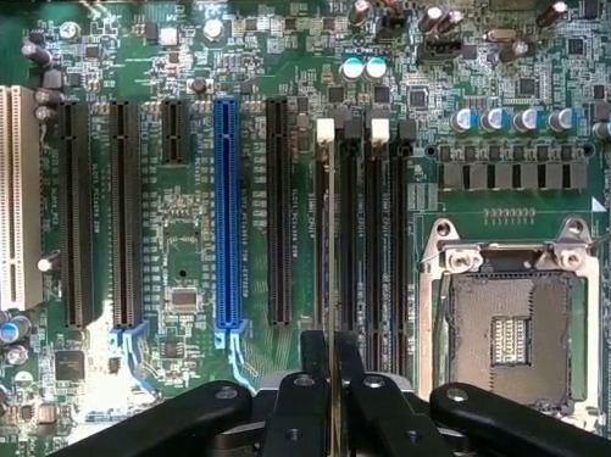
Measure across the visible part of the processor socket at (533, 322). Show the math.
Actual size ≈ 7.7 cm
Edges: (418, 322), (600, 322)
Size in the image = 600 − 418 = 182 px
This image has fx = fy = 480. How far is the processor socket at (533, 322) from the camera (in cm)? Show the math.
Depth = focal length × actual size / size in the image = 480 × 7.7 / 182 = 20.3 cm
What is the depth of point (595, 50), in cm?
19.8
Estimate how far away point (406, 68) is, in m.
0.197
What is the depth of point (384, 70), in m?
0.188
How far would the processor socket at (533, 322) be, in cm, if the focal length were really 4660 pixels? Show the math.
Depth = focal length × actual size / size in the image = 4660 × 7.7 / 182 = 197.2 cm
